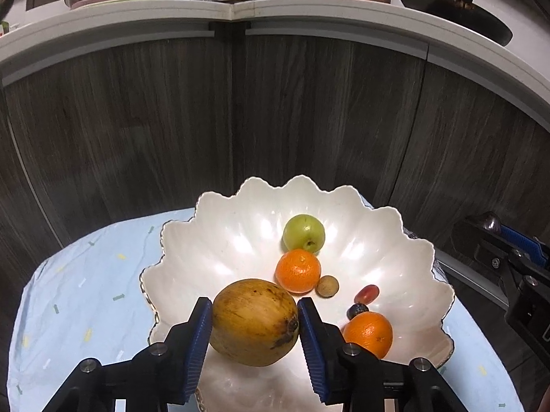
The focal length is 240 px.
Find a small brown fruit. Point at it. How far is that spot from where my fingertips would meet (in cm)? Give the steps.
Where the fingertips would meet: pixel (253, 303), depth ≈ 13.1 cm
Small brown fruit: pixel (327, 287), depth ≈ 23.4 cm
Forward = object depth - fingertip depth = 23.4 - 13.1 = 10.3 cm
Right of the fingertips ≈ 7.4 cm
Down from the fingertips ≈ 1.2 cm
Total distance = √(forward² + right² + down²) = √(10.3² + 7.4² + 1.2²) = 12.7 cm
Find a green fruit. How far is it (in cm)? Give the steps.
Pixel: (303, 233)
Edges: (283, 230), (325, 236)
Size in the image = √((325 - 283)² + (236 - 230)²) = 42 px
Real size ≈ 4.7 cm
Depth = focal length · real size / size in the image = 240 · 4.7 / 42 = 26.9 cm
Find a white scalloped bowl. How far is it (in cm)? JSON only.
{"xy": [218, 229], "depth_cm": 27.0}
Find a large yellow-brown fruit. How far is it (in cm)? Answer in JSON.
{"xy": [255, 323], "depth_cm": 9.3}
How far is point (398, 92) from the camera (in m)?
0.275
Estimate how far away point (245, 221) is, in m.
0.288
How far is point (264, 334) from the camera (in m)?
0.094
